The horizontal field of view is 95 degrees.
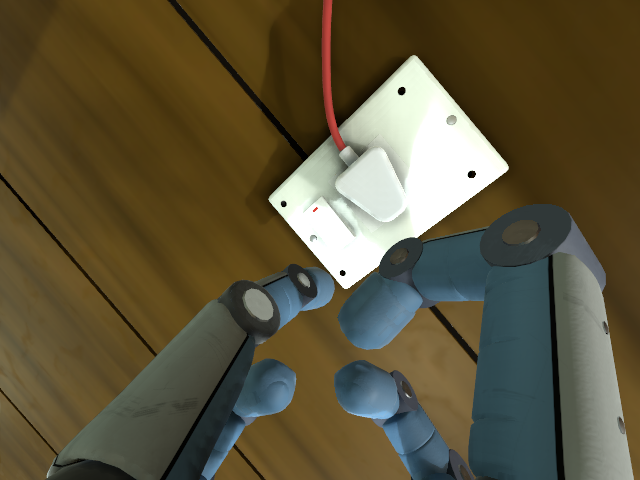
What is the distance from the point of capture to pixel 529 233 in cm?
6.0

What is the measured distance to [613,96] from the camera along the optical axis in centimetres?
15.7

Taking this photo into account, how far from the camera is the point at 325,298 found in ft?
0.414

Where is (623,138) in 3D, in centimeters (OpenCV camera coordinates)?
(16.5, -5.5, 16.0)

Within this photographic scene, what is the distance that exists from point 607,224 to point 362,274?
145 mm

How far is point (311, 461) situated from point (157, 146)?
300mm

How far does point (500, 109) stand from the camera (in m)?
0.170

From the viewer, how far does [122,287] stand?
0.274 meters

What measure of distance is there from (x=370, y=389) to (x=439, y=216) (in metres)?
0.120

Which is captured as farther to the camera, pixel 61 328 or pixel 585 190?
pixel 61 328

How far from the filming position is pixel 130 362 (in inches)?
11.56

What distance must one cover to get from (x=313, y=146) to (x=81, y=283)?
26.5 centimetres

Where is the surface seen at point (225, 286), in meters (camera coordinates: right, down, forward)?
(-0.079, 0.039, 0.245)

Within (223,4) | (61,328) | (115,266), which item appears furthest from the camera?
(61,328)

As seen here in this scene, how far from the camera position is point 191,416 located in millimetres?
48

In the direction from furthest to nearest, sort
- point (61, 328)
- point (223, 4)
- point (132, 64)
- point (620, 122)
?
1. point (61, 328)
2. point (132, 64)
3. point (223, 4)
4. point (620, 122)

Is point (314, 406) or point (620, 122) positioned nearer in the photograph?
point (620, 122)

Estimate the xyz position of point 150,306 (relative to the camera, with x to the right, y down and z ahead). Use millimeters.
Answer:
(-156, 61, 270)

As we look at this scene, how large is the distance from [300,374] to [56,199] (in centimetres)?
27.1

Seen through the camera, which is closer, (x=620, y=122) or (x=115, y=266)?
(x=620, y=122)

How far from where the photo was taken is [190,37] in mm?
205

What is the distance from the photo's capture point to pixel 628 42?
0.150 metres

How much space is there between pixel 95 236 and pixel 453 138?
0.996ft
